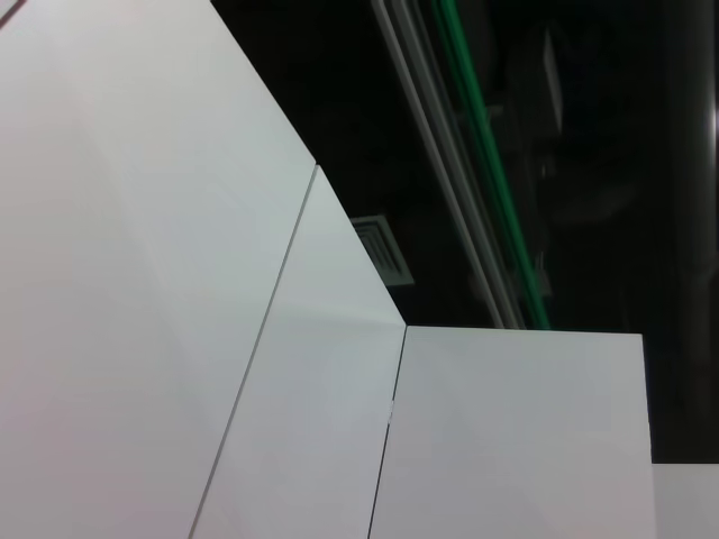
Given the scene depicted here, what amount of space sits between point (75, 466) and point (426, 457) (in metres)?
0.669

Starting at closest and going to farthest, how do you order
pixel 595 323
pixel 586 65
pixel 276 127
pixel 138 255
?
pixel 138 255 → pixel 276 127 → pixel 586 65 → pixel 595 323

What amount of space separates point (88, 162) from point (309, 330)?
1.388 ft

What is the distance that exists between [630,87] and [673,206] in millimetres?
724

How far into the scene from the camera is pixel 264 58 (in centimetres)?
289.8

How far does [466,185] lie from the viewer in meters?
3.070

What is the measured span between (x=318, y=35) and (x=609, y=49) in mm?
1115

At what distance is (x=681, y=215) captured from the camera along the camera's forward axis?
319.6cm

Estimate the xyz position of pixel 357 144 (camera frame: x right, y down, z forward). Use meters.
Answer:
(0.027, -0.603, 3.204)

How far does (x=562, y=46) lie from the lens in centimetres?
264.9

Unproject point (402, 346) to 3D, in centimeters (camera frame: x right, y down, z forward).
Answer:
(9.5, 13.8, 127.9)

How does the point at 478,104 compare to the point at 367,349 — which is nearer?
the point at 367,349

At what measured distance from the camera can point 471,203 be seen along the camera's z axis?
10.366 ft

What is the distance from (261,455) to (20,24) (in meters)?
0.507

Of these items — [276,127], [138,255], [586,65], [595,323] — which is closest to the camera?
[138,255]

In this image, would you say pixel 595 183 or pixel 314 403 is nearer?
pixel 314 403

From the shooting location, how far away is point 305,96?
3.020 metres

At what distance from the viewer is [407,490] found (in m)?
1.073

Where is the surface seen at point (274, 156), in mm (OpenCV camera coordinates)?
(-101, -152, 895)

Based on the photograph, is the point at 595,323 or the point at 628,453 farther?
the point at 595,323

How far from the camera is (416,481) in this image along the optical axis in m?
1.081

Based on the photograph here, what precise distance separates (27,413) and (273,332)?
36.7 centimetres

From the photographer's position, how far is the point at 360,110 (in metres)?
3.016
